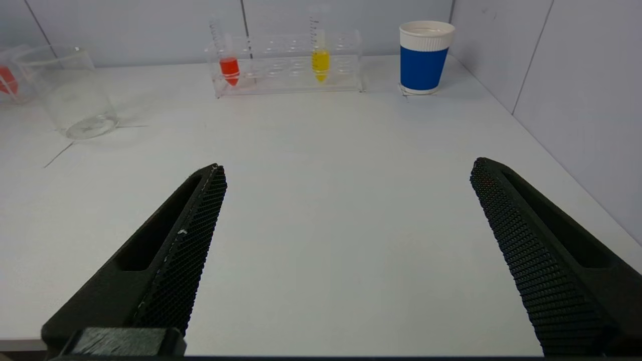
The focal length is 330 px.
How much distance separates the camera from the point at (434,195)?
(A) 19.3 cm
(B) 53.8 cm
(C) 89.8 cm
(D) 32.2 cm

(D)

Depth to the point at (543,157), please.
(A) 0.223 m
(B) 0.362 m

(B)

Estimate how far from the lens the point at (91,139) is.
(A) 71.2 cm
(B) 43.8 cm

(B)

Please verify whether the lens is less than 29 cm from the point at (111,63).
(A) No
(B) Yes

(A)

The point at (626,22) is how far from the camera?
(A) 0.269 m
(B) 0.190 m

(A)

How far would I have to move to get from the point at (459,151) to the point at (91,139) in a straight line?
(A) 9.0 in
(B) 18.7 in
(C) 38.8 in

(B)

